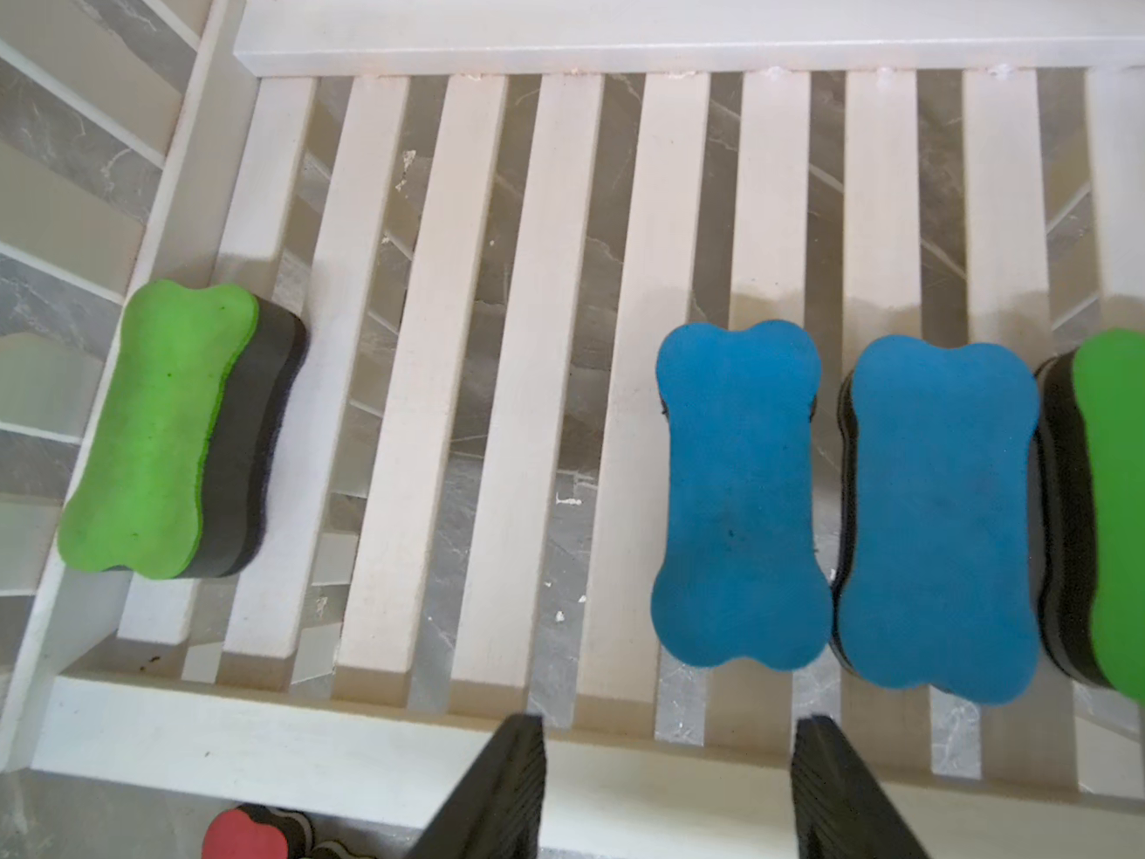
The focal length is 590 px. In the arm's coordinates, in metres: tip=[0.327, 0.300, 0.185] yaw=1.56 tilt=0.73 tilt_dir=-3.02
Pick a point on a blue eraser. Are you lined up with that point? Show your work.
Blue eraser: at (741, 595)
Spot straight below the gripper: (683, 694)
Error right in the picture ≈ 0.014 m
Error up in the picture ≈ 0.022 m
Picture right, in the arm's axes = (cos(yaw), sin(yaw)) = (cos(1.56), sin(1.56)) = (0.011, 1.000)
Picture up, in the arm's axes = (-sin(yaw), cos(yaw)) = (-1.000, 0.011)
Move = error right × picture right + error up × picture up = 0.014 × (0.011, 1.000) + 0.022 × (-1.000, 0.011) = (-0.022, 0.014) m
Target = tip + move = (0.327, 0.300) + (-0.022, 0.014) = (0.305, 0.314) m
Distance to move = √((-0.022)² + 0.014²) = 0.026 m
Lined up (within 0.02 m)? 0.026 ≥ 0.02, so no
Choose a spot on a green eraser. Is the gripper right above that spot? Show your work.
Green eraser: at (165, 505)
Spot straight below the gripper: (683, 694)
Error right in the picture ≈ -0.123 m
Error up in the picture ≈ 0.040 m
Picture right, in the arm's axes = (cos(yaw), sin(yaw)) = (cos(1.56), sin(1.56)) = (0.011, 1.000)
Picture up, in the arm's axes = (-sin(yaw), cos(yaw)) = (-1.000, 0.011)
Move = error right × picture right + error up × picture up = -0.123 × (0.011, 1.000) + 0.040 × (-1.000, 0.011) = (-0.041, -0.123) m
Target = tip + move = (0.327, 0.300) + (-0.041, -0.123) = (0.286, 0.177) m
Distance to move = √((-0.041)² + (-0.123)²) = 0.130 m
Lined up (within 0.02 m)? 0.130 ≥ 0.02, so no
